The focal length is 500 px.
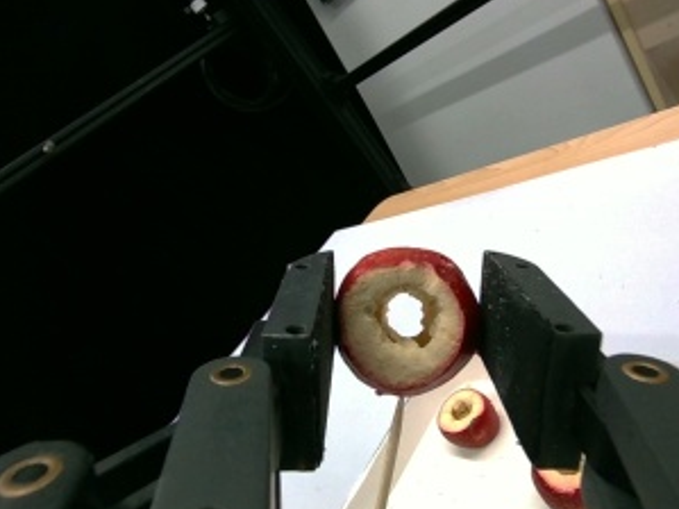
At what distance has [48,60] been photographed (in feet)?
3.813

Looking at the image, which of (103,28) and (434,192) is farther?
(103,28)

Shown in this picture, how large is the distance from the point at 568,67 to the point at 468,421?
1406 mm

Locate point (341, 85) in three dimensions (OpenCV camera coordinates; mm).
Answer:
(10, -505, 1481)

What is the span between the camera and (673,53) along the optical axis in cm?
127.0

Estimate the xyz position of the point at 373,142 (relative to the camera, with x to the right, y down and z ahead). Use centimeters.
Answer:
(11.3, -36.1, 158.9)

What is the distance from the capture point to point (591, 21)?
1.255 metres

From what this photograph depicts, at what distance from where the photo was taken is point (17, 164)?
110.4 cm

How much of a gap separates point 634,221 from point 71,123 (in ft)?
4.016

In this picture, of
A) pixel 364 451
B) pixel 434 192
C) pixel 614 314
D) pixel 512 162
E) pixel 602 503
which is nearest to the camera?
pixel 602 503

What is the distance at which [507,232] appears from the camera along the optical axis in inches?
15.26

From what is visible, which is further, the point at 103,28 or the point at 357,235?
the point at 103,28

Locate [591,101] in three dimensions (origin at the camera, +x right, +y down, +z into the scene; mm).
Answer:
(726, -440, 1377)

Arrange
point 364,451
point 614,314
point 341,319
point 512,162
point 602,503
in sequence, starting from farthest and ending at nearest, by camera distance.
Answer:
point 512,162 > point 364,451 > point 614,314 > point 341,319 > point 602,503

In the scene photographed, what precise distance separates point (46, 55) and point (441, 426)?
1.281m

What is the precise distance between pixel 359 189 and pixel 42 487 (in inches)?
64.41

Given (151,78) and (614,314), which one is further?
(151,78)

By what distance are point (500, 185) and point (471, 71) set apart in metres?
1.189

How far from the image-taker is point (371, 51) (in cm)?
162.8

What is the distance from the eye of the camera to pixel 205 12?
1367mm

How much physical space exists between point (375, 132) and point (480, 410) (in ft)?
4.760

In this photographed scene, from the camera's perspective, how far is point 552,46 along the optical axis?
4.422 feet

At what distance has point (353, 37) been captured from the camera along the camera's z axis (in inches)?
64.36
